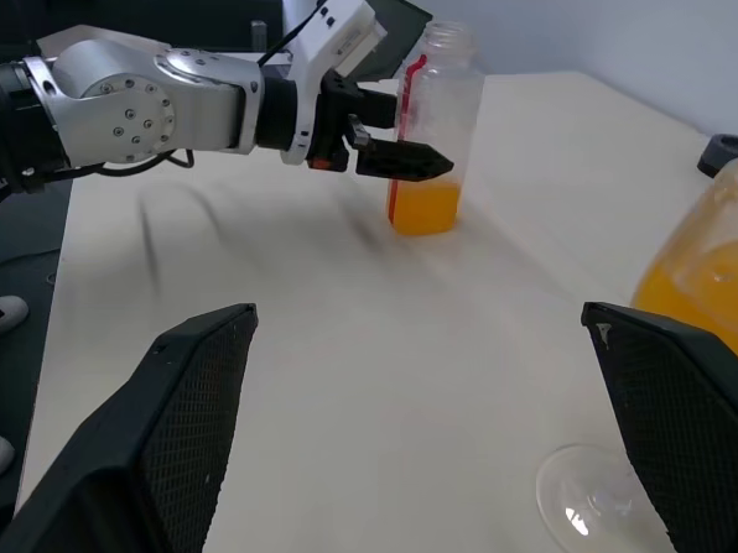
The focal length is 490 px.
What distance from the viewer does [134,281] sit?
0.328 meters

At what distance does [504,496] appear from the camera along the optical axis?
0.232m

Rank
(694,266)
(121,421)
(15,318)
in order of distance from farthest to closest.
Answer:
(15,318) → (694,266) → (121,421)

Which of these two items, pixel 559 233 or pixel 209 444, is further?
pixel 559 233

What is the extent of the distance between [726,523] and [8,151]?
1.053 ft

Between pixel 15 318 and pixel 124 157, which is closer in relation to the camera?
pixel 124 157

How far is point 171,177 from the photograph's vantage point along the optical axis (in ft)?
1.419

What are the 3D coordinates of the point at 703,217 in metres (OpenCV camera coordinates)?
(0.101, -0.018, 0.146)

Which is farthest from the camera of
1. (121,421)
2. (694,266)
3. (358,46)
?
(358,46)

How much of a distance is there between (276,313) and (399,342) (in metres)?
0.081

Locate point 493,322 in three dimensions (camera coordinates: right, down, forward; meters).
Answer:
(0.083, 0.031, 0.326)

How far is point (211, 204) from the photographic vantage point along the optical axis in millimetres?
406

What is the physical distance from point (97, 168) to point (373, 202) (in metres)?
0.217

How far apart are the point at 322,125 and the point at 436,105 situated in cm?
7.9

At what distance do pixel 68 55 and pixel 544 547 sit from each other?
34.8 cm

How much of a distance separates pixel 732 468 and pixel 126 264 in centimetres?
35.4

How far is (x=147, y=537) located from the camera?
61 mm

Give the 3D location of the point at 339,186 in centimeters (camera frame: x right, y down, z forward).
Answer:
(-2.7, -8.2, 44.6)

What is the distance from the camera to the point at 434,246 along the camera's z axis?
0.388 meters

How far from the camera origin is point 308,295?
332 mm

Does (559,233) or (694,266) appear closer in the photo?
(694,266)

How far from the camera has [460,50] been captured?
1.044ft

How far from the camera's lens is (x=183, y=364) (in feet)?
0.233
